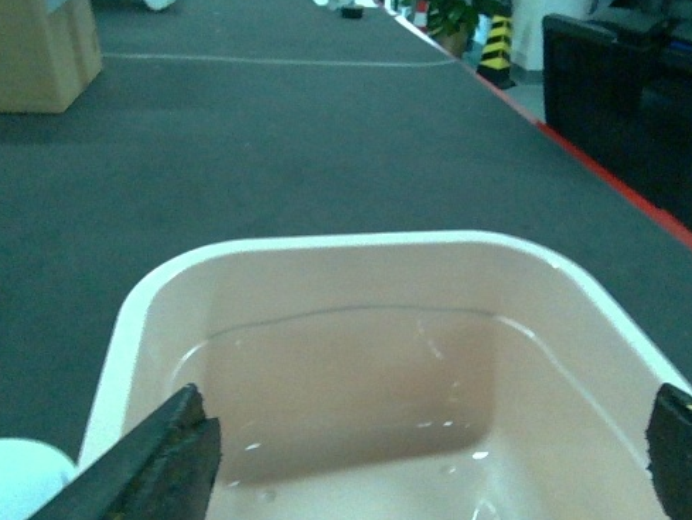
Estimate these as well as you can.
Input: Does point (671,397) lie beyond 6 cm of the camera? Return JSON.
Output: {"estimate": true}
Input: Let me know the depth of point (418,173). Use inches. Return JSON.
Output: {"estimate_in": 31.0}
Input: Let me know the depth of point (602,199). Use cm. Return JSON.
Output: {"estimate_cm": 75.1}
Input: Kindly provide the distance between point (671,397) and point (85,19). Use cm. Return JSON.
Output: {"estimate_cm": 109.4}
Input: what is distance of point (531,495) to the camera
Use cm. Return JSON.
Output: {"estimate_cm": 32.5}
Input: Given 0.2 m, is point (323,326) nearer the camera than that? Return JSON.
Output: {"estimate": false}
